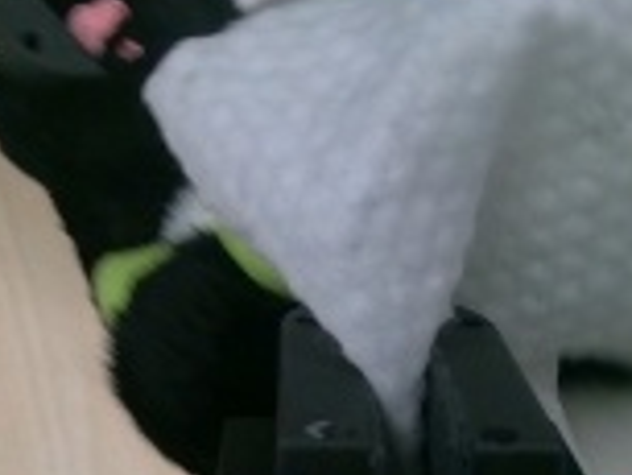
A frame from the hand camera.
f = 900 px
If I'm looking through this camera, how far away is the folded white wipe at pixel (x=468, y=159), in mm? 87 millimeters
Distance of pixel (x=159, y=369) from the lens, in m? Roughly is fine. 0.12 meters
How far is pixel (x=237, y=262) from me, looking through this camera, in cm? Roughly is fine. 12 centimeters
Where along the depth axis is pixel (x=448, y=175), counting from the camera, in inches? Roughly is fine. 3 inches
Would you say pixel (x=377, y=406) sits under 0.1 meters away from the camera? yes
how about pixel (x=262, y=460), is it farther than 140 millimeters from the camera no
